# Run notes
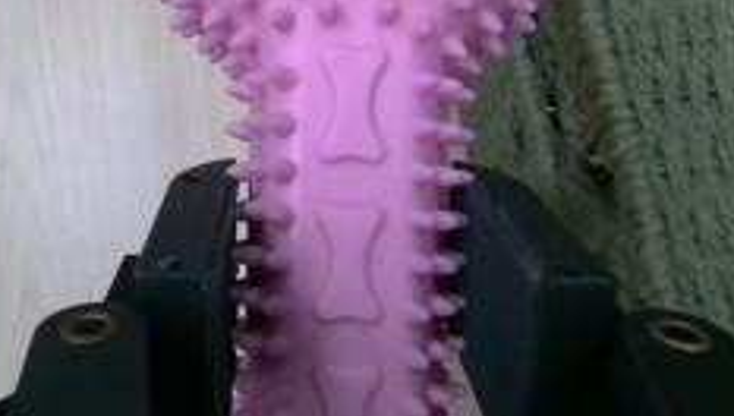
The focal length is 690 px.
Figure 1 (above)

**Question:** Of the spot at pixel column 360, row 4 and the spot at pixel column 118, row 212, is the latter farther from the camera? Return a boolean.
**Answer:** true

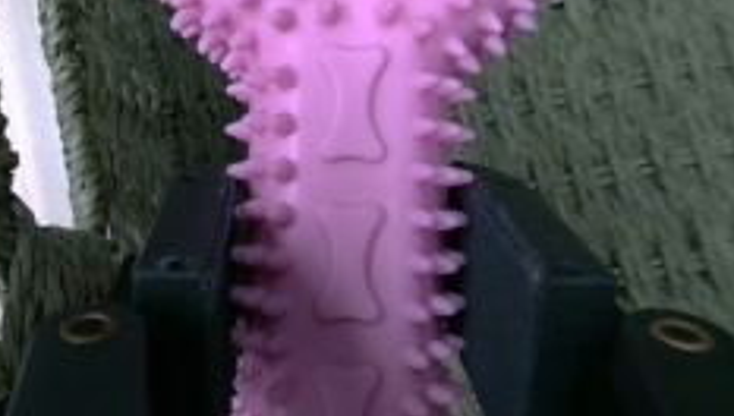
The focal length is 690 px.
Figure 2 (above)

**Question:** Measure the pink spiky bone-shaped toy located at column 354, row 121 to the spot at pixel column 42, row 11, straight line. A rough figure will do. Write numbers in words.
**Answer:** ninety-two millimetres

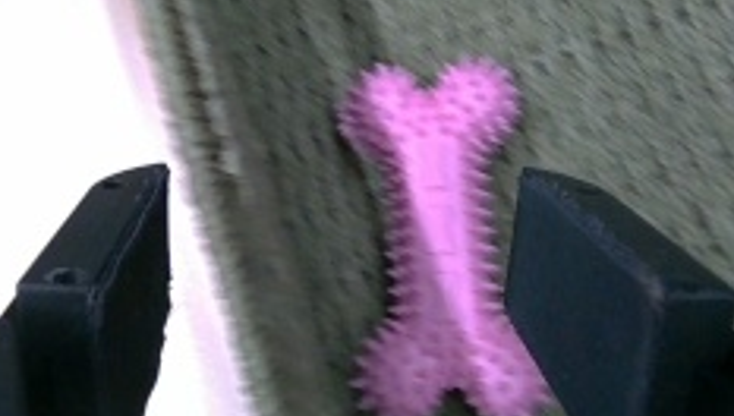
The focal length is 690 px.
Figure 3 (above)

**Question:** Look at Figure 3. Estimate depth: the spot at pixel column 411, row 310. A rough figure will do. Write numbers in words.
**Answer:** two hundred nineteen millimetres

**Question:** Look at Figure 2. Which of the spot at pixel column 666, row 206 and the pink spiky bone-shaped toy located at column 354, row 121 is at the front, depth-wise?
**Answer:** the pink spiky bone-shaped toy located at column 354, row 121

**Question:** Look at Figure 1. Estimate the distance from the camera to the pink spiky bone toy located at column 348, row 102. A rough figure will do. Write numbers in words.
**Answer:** seventy-four millimetres

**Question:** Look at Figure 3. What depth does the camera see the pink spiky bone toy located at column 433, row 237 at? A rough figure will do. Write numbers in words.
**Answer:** two hundred twenty millimetres

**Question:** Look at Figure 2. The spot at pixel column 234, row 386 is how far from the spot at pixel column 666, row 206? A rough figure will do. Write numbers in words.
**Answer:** one hundred fifty-one millimetres

